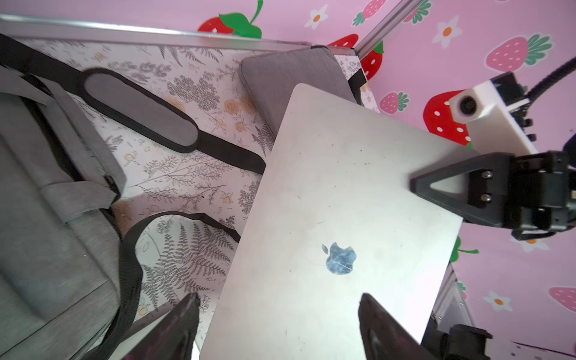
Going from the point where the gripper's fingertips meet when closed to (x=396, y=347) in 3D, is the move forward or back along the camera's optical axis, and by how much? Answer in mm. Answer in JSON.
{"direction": "back", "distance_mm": 26}

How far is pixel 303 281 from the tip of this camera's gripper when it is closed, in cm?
11.3

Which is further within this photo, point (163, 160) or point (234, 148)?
point (234, 148)

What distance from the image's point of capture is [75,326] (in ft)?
0.620

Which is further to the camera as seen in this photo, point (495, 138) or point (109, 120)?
point (109, 120)

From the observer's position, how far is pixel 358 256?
0.662 ft

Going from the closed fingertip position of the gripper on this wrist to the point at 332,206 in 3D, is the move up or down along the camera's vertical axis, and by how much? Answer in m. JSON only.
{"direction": "up", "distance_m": 0.031}

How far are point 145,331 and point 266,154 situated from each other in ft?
1.006

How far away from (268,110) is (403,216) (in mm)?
290

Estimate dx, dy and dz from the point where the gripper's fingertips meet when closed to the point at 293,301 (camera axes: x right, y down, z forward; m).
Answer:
(0.012, 0.055, 0.103)

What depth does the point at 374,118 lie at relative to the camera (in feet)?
0.682

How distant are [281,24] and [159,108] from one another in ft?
1.127

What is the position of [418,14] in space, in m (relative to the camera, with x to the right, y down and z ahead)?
(0.397, -0.464, 0.580)

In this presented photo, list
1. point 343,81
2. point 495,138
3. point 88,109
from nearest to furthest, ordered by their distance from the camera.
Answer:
1. point 495,138
2. point 88,109
3. point 343,81

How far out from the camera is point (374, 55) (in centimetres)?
70.0

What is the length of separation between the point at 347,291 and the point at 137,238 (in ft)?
0.831

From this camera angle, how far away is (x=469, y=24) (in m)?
0.509

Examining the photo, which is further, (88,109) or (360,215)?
(88,109)

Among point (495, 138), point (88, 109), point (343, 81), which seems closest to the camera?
point (495, 138)

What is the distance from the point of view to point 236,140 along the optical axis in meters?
0.374

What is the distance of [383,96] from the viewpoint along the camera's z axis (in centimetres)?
71.0

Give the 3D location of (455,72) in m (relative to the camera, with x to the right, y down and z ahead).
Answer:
(0.479, -0.295, 0.553)

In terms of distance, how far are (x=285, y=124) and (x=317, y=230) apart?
0.106 meters

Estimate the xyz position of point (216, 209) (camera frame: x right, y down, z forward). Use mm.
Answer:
(-105, 35, 329)

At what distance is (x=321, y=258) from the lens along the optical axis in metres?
0.201

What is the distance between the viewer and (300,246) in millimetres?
201
